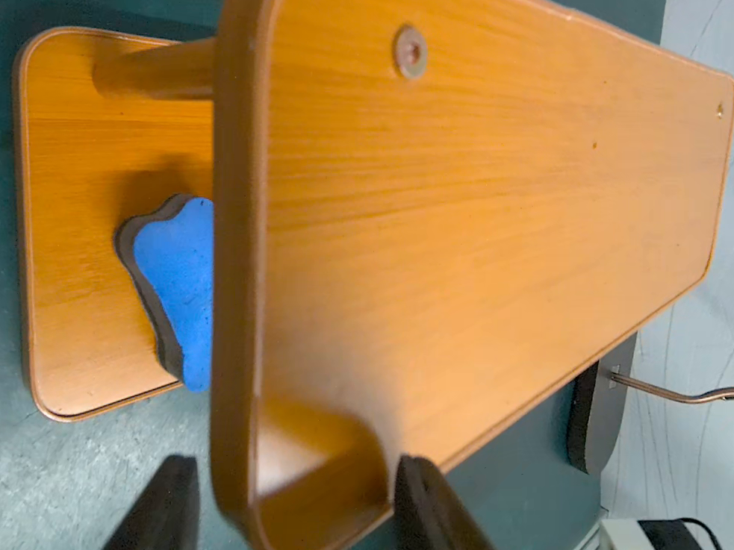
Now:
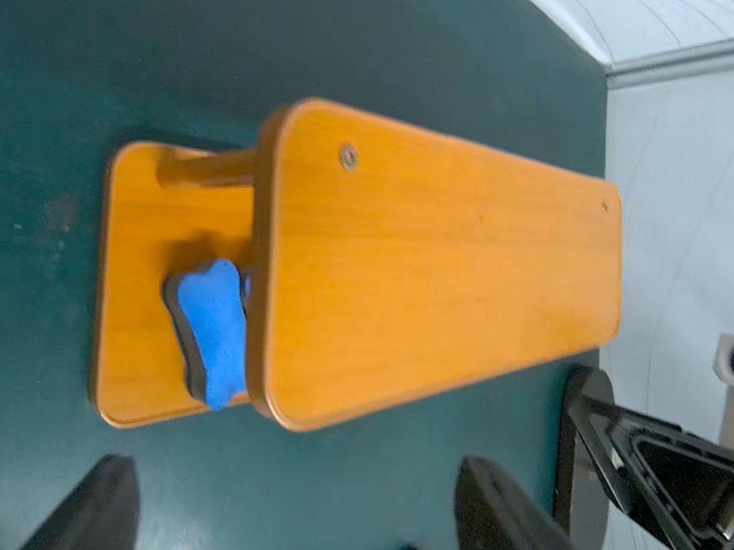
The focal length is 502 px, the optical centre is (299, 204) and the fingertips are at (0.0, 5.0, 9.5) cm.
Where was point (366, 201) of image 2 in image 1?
[435, 138]
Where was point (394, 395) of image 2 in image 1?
[466, 446]
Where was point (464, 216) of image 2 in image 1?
[574, 145]
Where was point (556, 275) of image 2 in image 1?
[667, 214]
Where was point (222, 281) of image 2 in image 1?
[197, 229]
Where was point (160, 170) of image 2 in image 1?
[97, 70]
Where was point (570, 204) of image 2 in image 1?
[689, 110]
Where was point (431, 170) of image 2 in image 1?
[537, 71]
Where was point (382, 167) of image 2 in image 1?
[465, 70]
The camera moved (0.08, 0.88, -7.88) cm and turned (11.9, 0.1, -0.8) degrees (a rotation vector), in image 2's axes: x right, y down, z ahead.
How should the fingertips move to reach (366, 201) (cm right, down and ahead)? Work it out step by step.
In image 1: (435, 138)
Lens distortion: small
Without the rotation = (435, 138) rotated by (-11.9, -0.1, 0.8) degrees = (434, 245)
Shift in x = 434 - 366 = 68 px
Pixels from centre = 434 - 299 = 135 px
Depth = (focal length * move right - pixels from centre * move ahead) / shift = (502 * 0.08 - 135 * (-7.88)) / 68 = (40.16 - (-1063.8)) / 68 = 1103.96 / 68 = 16.2 cm
Right of the camera = (x - centre x) * depth / focal length = (366 - 299) * 16.2 / 502 = 2.2 cm
Down from the camera = (y - centre y) * depth / focal length = (201 - 204) * 16.2 / 502 = -0.1 cm
From the fingertips = (right, down, depth) - fingertips = (2.2, -0.1, 16.2) - (0.0, 5.0, 9.5) = (2.2, -5.1, 6.7) cm
If I closed now, would that point be between the fingertips? no
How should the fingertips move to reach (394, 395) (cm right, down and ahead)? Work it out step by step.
In image 1: (466, 446)
Lens distortion: small
Without the rotation = (466, 446) rotated by (-11.9, -0.1, 0.8) degrees = (483, 594)
Shift in y = 594 - 395 = 199 px
Pixels from centre = 594 - 204 = 390 px
Depth = (focal length * move down - pixels from centre * move ahead) / shift = (502 * 0.88 - 390 * (-7.88)) / 199 = (441.76 - (-3073.2)) / 199 = 3514.96 / 199 = 17.7 cm
Right of the camera ~ 3.3 cm
Down from the camera ~ 6.3 cm
From the fingertips = (right, down, depth) - fingertips = (3.3, 6.3, 17.7) - (0.0, 5.0, 9.5) = (3.3, 1.3, 8.2) cm
If I closed now, would that point be between the fingertips? no
